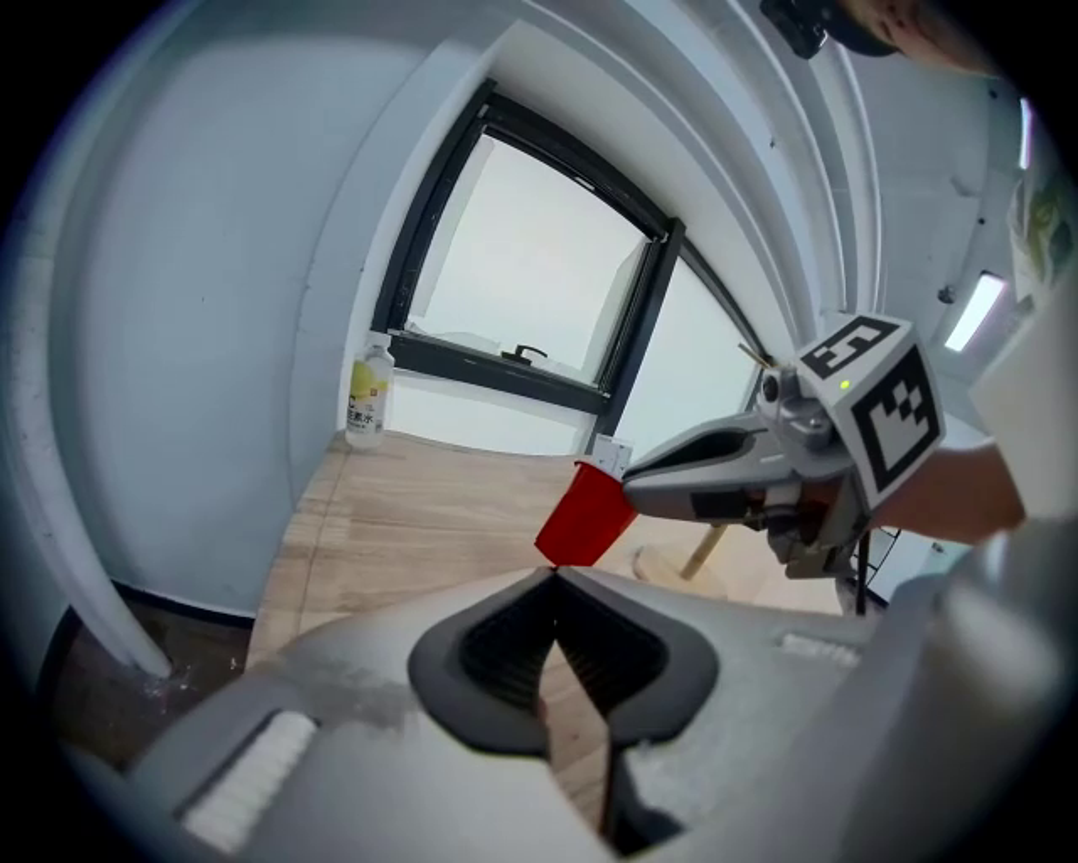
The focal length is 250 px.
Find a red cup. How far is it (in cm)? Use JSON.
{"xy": [587, 514], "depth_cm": 18.0}
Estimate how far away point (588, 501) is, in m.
0.180
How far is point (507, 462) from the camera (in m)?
0.541
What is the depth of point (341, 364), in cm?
36.0
